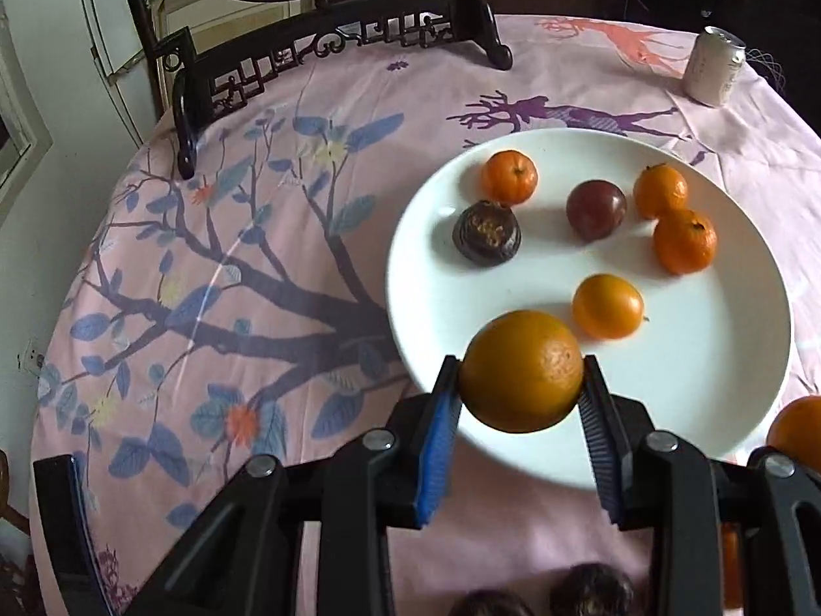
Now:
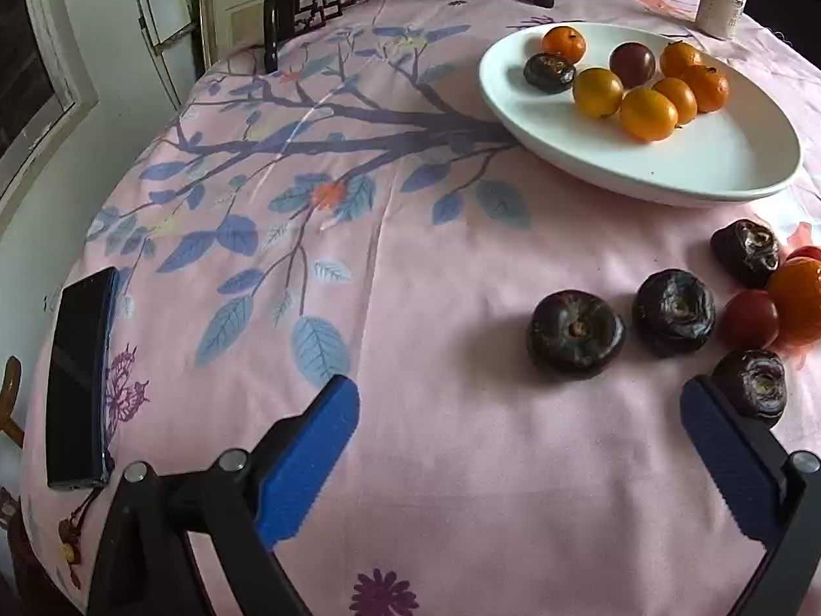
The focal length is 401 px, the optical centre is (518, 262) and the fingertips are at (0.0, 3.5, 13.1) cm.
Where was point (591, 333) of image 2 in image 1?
out of view
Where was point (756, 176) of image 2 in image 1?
[736, 399]
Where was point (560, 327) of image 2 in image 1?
out of view
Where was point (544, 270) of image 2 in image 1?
[464, 547]
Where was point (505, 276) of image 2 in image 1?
[424, 551]
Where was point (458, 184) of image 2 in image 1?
[373, 425]
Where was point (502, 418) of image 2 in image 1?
out of view
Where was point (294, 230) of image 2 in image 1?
[217, 468]
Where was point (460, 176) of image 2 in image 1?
[374, 416]
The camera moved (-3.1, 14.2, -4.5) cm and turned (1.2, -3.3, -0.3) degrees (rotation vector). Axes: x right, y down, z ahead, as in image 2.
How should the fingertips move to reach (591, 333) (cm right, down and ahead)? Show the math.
Match in image 1: out of view, so can't triangulate
Depth: about 16.2 cm
Right of the camera = (x - centre x) * depth / focal length = (591 - 518) * 16.2 / 401 = 2.9 cm
Down from the camera = (y - centre y) * depth / focal length = (333 - 262) * 16.2 / 401 = 2.9 cm
From the fingertips = (right, down, depth) - fingertips = (2.9, 2.9, 16.2) - (0.0, 3.5, 13.1) = (2.9, -0.6, 3.1) cm
Between the fingers? no
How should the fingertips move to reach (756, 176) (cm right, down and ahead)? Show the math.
Match in image 1: (736, 399)
Lens distortion: too large to triangulate
Depth: about 24.7 cm
Right of the camera: about 17.2 cm
Down from the camera: about -6.2 cm
From the fingertips = (right, down, depth) - fingertips = (17.2, -6.2, 24.7) - (0.0, 3.5, 13.1) = (17.2, -9.7, 11.6) cm
Between the fingers? no
